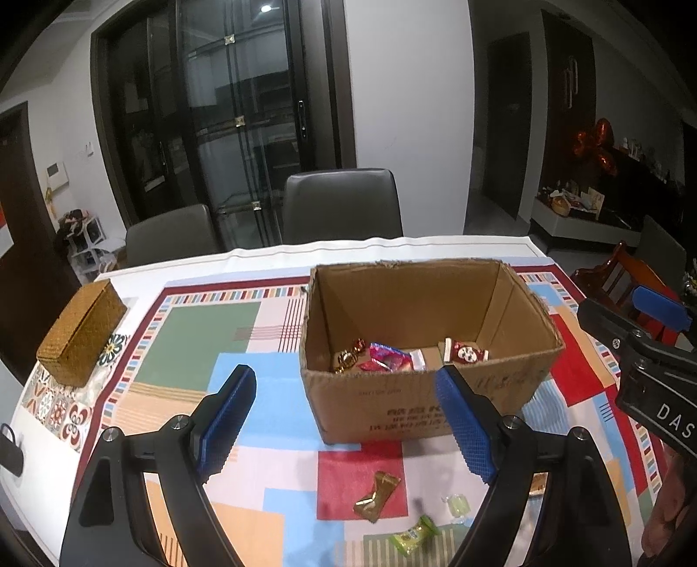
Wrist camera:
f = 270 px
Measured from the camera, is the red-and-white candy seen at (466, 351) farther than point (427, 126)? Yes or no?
no
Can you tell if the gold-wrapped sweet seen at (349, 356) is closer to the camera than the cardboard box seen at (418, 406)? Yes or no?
no
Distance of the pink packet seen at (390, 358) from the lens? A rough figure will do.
33 cm
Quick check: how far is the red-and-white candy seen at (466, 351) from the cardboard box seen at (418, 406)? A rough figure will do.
16 cm
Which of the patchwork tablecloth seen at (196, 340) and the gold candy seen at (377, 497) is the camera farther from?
the patchwork tablecloth
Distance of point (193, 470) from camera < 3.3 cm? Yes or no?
no
